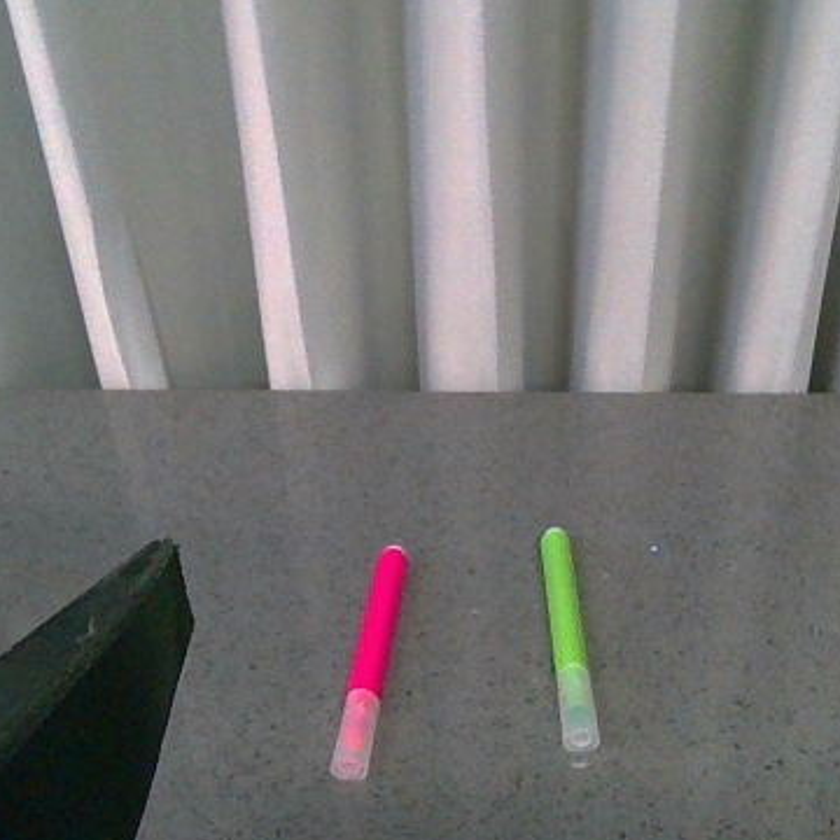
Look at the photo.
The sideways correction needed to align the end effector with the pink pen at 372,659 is 2.3 inches left.
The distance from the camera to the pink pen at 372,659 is 17.0 inches.
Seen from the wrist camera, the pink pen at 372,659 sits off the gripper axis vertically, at 10.5 inches down.
